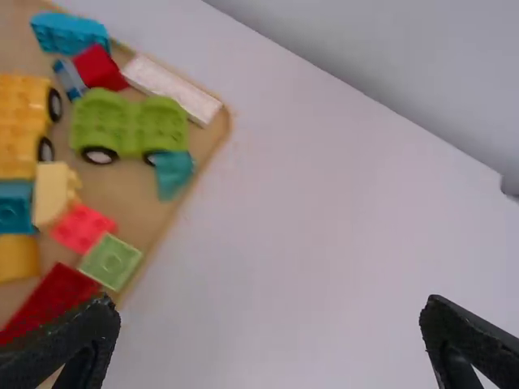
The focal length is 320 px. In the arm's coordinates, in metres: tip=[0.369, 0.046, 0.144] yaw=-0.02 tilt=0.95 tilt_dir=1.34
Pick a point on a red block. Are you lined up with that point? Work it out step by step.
Red block: at (57, 302)
Where the gripper would land if it went straight down: (207, 338)
Gap right in the picture ≈ -0.104 m
Gap up in the picture ≈ 0.020 m
Picture right, in the arm's axes = (cos(yaw), sin(yaw)) = (cos(-0.02), sin(-0.02)) = (1.000, -0.020)
Picture up, in the arm's axes = (-sin(yaw), cos(yaw)) = (0.020, 1.000)
Move = gap right * picture right + gap up * picture up = -0.104 * (1.000, -0.020) + 0.020 * (0.020, 1.000) = (-0.104, 0.022) m
Goal = tip + move = (0.369, 0.046) + (-0.104, 0.022) = (0.265, 0.068) m
Length of the move = sqrt((-0.104)^2 + 0.022^2) = 0.106 m
Lined up (within 0.02 m)? 0.106 >= 0.02, so no
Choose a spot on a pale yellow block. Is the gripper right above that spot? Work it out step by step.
Pale yellow block: at (53, 194)
Where the gripper would land if it went straight down: (207, 338)
Gap right in the picture ≈ -0.122 m
Gap up in the picture ≈ 0.093 m
Picture right, in the arm's axes = (cos(yaw), sin(yaw)) = (cos(-0.02), sin(-0.02)) = (1.000, -0.020)
Picture up, in the arm's axes = (-sin(yaw), cos(yaw)) = (0.020, 1.000)
Move = gap right * picture right + gap up * picture up = -0.122 * (1.000, -0.020) + 0.093 * (0.020, 1.000) = (-0.120, 0.095) m
Goal = tip + move = (0.369, 0.046) + (-0.120, 0.095) = (0.249, 0.141) m
Length of the move = sqrt((-0.120)^2 + 0.095^2) = 0.153 m
Lined up (within 0.02 m)? 0.153 >= 0.02, so no
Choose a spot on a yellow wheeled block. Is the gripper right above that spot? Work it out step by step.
Yellow wheeled block: at (20, 125)
Where the gripper would land if it went straight down: (207, 338)
Gap right in the picture ≈ -0.159 m
Gap up in the picture ≈ 0.149 m
Picture right, in the arm's axes = (cos(yaw), sin(yaw)) = (cos(-0.02), sin(-0.02)) = (1.000, -0.020)
Picture up, in the arm's axes = (-sin(yaw), cos(yaw)) = (0.020, 1.000)
Move = gap right * picture right + gap up * picture up = -0.159 * (1.000, -0.020) + 0.149 * (0.020, 1.000) = (-0.156, 0.152) m
Goal = tip + move = (0.369, 0.046) + (-0.156, 0.152) = (0.213, 0.198) m
Length of the move = sqrt((-0.156)^2 + 0.152^2) = 0.218 m
Lined up (within 0.02 m)? 0.218 >= 0.02, so no
